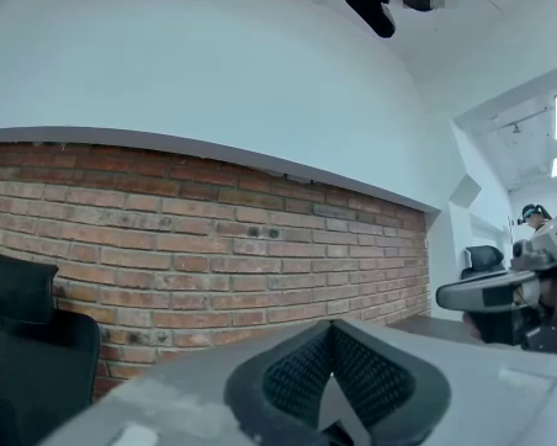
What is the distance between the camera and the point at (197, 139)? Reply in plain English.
In camera coordinates, the point at (197, 139) has a depth of 0.463 metres.
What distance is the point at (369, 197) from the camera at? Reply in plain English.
The camera is separated from the point at (369, 197) by 0.843 metres.
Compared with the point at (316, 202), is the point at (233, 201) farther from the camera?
No
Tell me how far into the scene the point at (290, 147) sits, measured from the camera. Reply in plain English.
The z-distance from the camera to the point at (290, 147) is 0.553 metres.
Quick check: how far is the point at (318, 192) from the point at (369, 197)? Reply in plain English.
The straight-line distance between the point at (318, 192) and the point at (369, 197) is 0.300 metres.
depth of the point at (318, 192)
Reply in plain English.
The point at (318, 192) appears at a camera distance of 0.746 metres.
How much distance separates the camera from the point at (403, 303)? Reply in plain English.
The distance between the lens and the point at (403, 303) is 0.829 metres.
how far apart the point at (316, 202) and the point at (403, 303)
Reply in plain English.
In the real scene, the point at (316, 202) and the point at (403, 303) are separated by 0.762 metres, point to point.
